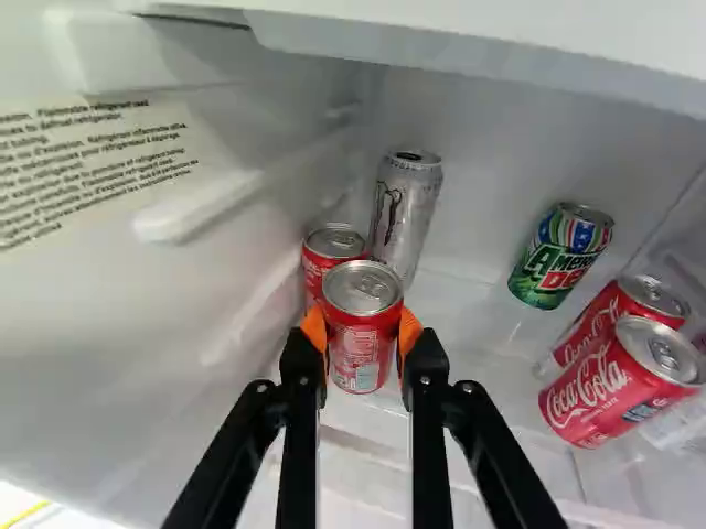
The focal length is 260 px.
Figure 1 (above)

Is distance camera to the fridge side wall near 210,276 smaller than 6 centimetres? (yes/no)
no
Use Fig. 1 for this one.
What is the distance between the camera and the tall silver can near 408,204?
25.4 centimetres
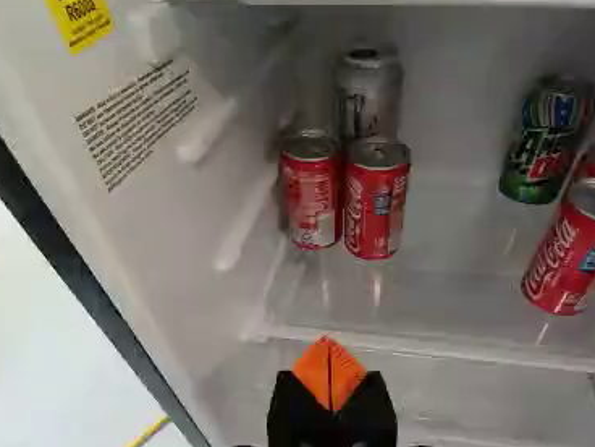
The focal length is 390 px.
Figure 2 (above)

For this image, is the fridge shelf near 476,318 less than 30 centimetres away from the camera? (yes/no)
no
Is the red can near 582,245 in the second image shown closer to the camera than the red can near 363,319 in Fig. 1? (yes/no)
no
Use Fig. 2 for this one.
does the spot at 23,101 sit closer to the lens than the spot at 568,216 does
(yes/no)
yes
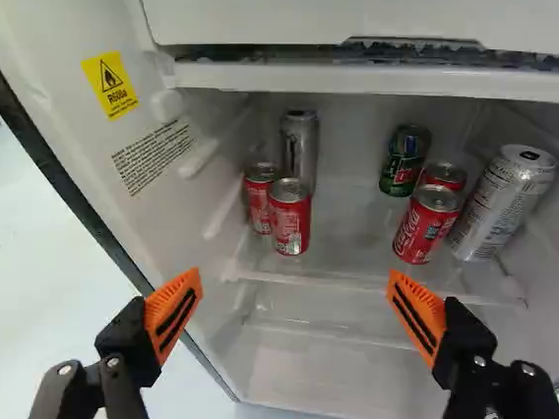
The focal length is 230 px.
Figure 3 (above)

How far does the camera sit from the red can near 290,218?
30.6 centimetres
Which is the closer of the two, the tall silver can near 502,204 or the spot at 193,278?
the spot at 193,278
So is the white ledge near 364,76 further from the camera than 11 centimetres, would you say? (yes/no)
yes
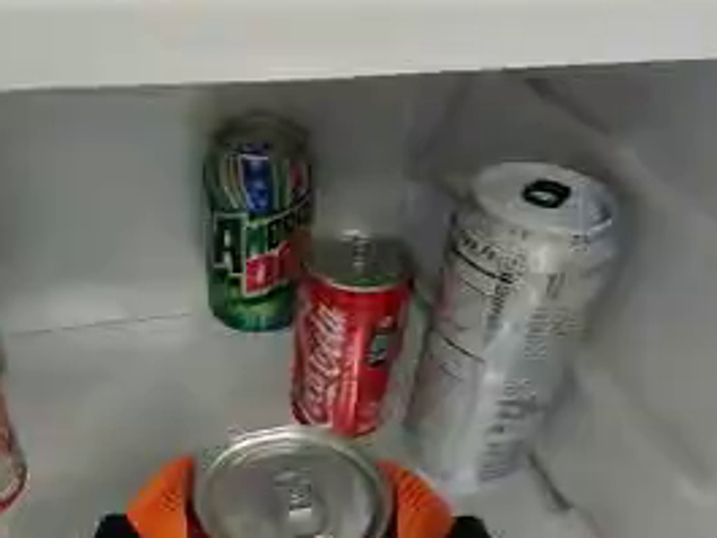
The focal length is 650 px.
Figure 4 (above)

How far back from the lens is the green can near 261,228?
37.4 centimetres
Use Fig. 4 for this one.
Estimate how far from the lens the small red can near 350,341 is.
31.4 centimetres
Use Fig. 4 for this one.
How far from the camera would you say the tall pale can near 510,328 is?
26.5 centimetres
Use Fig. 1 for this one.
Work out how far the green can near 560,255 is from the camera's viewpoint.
28.6 centimetres
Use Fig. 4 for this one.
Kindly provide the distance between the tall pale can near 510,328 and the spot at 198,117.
23.0 centimetres
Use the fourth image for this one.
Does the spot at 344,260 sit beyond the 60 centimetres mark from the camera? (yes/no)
no
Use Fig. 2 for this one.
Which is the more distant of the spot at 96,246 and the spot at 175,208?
the spot at 175,208
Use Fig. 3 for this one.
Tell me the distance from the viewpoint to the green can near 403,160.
39.9 centimetres
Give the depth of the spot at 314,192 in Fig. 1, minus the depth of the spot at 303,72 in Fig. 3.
7.2 centimetres
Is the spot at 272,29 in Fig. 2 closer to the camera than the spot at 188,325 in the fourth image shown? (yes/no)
yes
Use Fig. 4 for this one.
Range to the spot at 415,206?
45.9 centimetres
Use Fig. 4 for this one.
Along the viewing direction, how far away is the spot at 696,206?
24.7 centimetres
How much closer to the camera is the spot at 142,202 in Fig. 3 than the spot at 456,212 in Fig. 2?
32.8 centimetres
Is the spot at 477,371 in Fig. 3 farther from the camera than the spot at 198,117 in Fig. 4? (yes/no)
no
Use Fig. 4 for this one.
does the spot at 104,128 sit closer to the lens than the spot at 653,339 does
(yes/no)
no
